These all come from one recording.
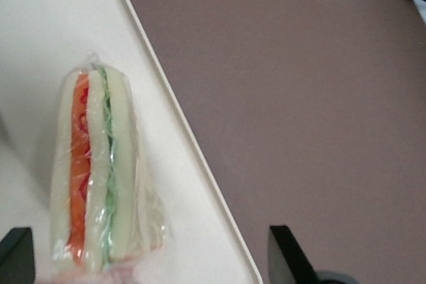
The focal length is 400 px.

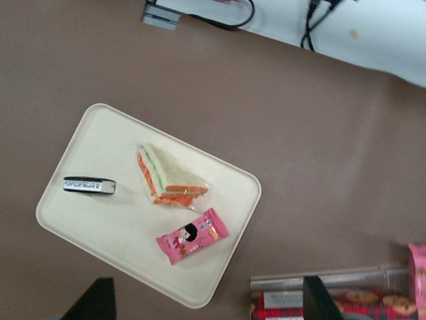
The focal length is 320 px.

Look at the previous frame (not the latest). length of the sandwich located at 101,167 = 14.4 cm
